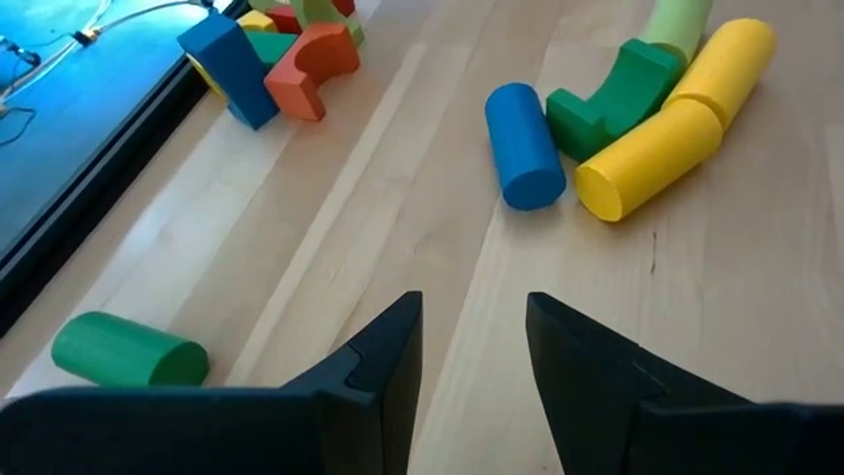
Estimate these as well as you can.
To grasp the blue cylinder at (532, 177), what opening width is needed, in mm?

Maybe 28mm.

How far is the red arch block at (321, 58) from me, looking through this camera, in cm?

28.4cm.

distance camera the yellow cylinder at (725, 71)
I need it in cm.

Around 19.4cm.

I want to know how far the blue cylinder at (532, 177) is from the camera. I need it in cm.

Looks like 19.0cm.

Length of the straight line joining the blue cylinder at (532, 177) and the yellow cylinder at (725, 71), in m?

roughly 0.103m

